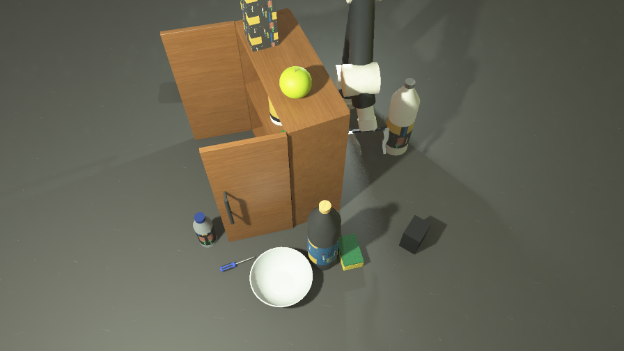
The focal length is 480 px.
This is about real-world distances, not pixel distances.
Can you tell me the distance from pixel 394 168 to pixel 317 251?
1.530ft

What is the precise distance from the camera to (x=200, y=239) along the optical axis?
1.413 m

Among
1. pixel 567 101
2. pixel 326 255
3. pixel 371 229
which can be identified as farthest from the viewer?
pixel 567 101

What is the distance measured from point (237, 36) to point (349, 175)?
1.882ft

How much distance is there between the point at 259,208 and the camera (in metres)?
1.334

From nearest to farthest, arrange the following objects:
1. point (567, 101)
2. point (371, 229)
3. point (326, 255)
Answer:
1. point (326, 255)
2. point (371, 229)
3. point (567, 101)

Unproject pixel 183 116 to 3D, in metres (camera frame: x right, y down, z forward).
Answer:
(-0.466, -0.213, 1.730)

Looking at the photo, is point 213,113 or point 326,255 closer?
point 326,255

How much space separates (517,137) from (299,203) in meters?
0.845

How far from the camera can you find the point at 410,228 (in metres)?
1.390

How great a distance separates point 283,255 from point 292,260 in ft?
0.102

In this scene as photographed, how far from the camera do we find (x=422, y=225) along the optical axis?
4.580 ft

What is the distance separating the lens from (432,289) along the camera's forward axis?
54.28 inches

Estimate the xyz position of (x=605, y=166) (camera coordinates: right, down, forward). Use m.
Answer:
(0.994, -0.029, 1.616)

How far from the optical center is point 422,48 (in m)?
1.931

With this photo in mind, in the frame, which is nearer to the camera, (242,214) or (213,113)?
(242,214)

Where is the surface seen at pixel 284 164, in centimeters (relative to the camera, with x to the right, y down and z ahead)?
(-6.8, -2.9, 118.4)

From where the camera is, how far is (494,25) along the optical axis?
6.594 ft

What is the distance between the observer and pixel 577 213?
151.7 cm

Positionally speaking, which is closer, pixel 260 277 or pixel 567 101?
pixel 260 277

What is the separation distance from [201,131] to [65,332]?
0.733 m

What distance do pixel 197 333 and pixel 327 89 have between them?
2.452ft

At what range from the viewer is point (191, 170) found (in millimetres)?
1601
